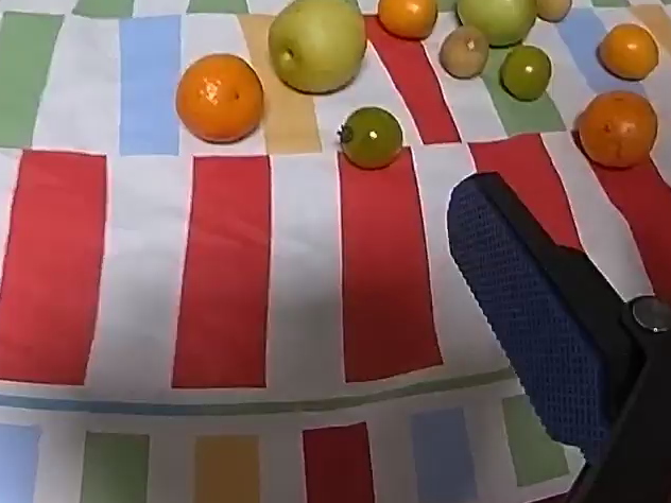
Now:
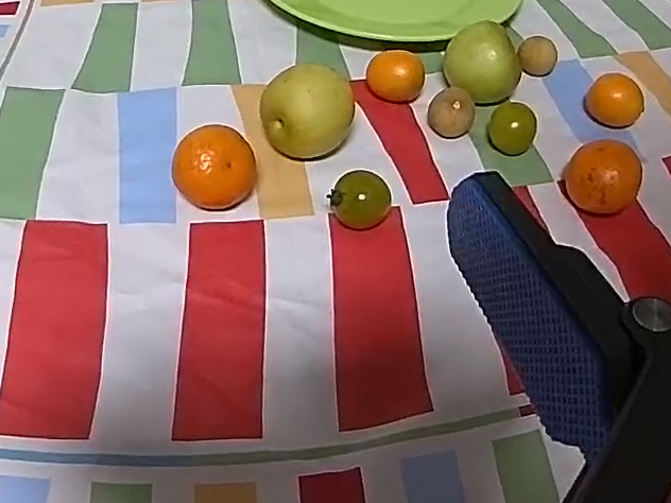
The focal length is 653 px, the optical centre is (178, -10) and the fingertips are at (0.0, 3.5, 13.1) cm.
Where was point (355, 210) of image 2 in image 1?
[365, 148]
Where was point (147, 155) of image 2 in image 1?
[149, 84]
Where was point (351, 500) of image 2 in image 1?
[357, 457]
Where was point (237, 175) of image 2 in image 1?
[244, 107]
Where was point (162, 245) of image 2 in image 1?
[164, 179]
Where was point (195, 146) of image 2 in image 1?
[201, 76]
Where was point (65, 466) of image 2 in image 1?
[58, 413]
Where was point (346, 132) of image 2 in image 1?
[357, 67]
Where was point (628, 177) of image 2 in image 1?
[644, 130]
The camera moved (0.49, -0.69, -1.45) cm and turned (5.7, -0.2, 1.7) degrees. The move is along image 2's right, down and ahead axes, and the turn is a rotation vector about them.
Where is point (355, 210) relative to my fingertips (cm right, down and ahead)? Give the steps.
In image 1: (365, 148)
Lens distortion: too large to triangulate
Estimated depth ~ 28.1 cm
Right of the camera ~ 8.2 cm
Down from the camera ~ 10.1 cm
From the fingertips = (right, down, depth) - fingertips = (8.2, 10.1, 28.1) - (0.0, 3.5, 13.1) = (8.2, 6.6, 15.0) cm
Between the fingers? no
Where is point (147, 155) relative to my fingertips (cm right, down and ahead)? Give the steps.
In image 1: (149, 84)
Lens distortion: small
With the camera's turn undone = (149, 84) rotated by (-5.7, 0.2, -1.7) degrees = (155, 152)
Shift in x = 155 - 147 = 8 px, too small to triangulate
Estimated depth ~ 34.5 cm
Right of the camera ~ -1.7 cm
Down from the camera ~ 8.9 cm
From the fingertips = (right, down, depth) - fingertips = (-1.7, 8.9, 34.5) - (0.0, 3.5, 13.1) = (-1.7, 5.4, 21.4) cm
Between the fingers? no
